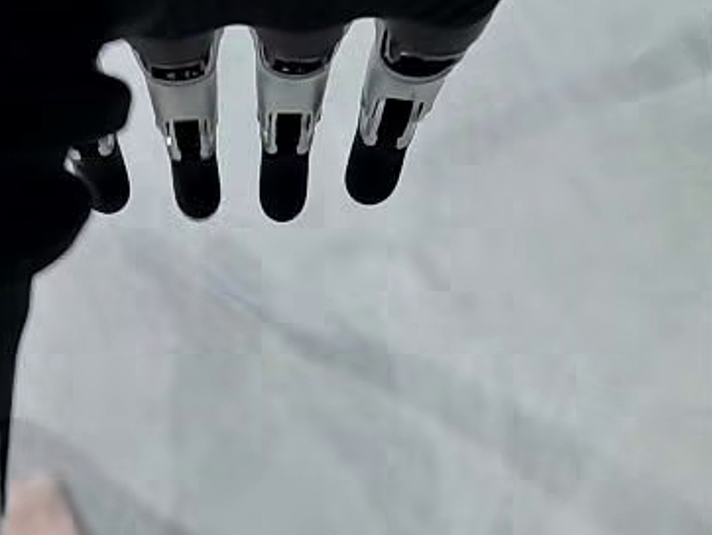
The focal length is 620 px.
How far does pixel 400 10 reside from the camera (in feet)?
0.336

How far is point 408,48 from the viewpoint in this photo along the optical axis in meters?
0.123

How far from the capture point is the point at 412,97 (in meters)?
0.148

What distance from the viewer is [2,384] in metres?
0.063

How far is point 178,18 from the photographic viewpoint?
0.286 feet

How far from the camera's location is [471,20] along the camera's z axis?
0.112 metres

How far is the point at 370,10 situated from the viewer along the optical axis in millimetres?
100

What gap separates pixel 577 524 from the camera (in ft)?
1.232

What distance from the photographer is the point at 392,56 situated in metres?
0.131
